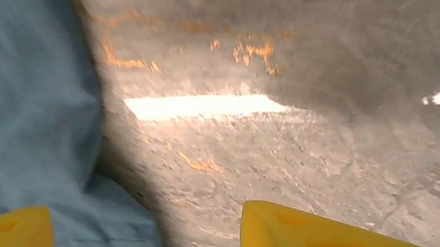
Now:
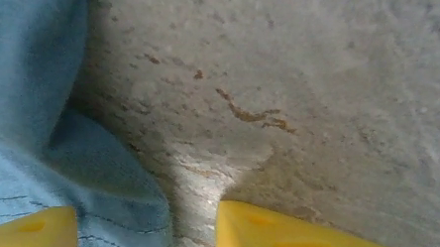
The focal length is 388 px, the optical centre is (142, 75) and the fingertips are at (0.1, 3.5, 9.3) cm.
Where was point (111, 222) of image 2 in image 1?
[124, 241]
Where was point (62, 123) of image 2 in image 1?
[91, 180]
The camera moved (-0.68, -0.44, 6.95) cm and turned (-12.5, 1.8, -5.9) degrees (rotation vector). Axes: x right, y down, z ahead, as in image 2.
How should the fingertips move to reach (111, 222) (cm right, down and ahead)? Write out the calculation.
In image 1: (124, 241)
Lens distortion: small
Corrected for the turn = (124, 241) rotated by (12.5, -1.8, 5.9) degrees = (102, 145)
Shift in y = 145 - 222 = -77 px
Pixels from centre = 145 - 75 = 70 px
Depth = (focal length · move down - pixels from centre · move ahead) / shift = (388 · (-0.44) - 70 · 6.95) / (-77) = (-170.72 - 486.5) / (-77) = -657.22 / (-77) = 8.5 cm
Right of the camera = (x - centre x) · depth / focal length = (111 - 142) · 8.5 / 388 = -0.7 cm
Down from the camera = (y - centre y) · depth / focal length = (222 - 75) · 8.5 / 388 = 3.2 cm
Offset = (right, down, depth) - fingertips = (-0.7, 3.2, 8.5) - (0.1, 3.5, 9.3) = (-0.8, -0.3, -0.8) cm
Between the fingers? yes
